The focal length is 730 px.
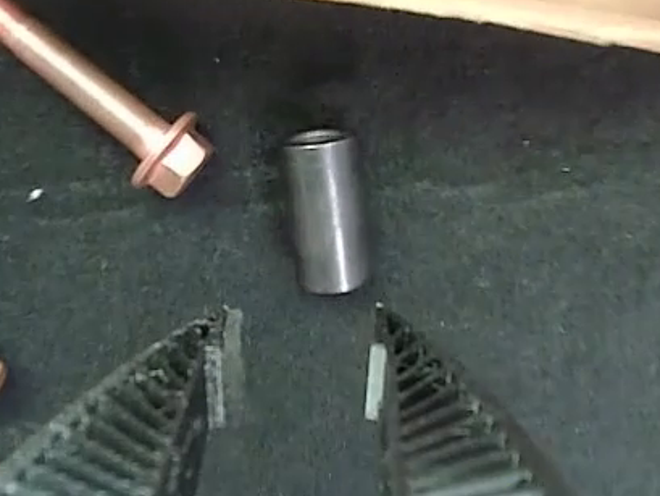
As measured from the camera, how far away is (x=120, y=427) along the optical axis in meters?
0.098

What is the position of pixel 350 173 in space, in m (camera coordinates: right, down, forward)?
(0.004, -0.016, 0.154)

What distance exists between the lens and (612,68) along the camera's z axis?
15.7cm

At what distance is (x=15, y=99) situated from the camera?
0.517 feet

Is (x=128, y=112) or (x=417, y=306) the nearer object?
(x=128, y=112)

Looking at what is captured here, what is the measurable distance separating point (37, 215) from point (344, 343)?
0.259 feet

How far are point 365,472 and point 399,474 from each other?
0.334 ft

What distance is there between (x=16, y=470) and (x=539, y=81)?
125 millimetres

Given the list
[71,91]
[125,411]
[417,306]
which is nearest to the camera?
[125,411]

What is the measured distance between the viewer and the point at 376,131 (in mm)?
161

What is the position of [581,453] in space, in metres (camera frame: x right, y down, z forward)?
(0.063, 0.051, 0.189)

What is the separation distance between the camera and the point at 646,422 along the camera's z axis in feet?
0.610

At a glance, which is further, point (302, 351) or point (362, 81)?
point (302, 351)

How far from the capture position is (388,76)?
15.7cm

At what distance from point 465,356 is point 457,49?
73mm

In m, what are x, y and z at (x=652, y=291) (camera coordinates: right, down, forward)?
(0.074, 0.010, 0.174)

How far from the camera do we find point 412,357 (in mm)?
120

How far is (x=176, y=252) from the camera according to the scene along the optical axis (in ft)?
0.558

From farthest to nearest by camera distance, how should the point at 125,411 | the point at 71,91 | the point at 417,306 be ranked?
the point at 417,306 > the point at 71,91 > the point at 125,411

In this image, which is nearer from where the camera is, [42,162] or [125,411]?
[125,411]

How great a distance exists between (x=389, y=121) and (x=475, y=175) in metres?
0.023

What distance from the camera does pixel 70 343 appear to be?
0.584 feet
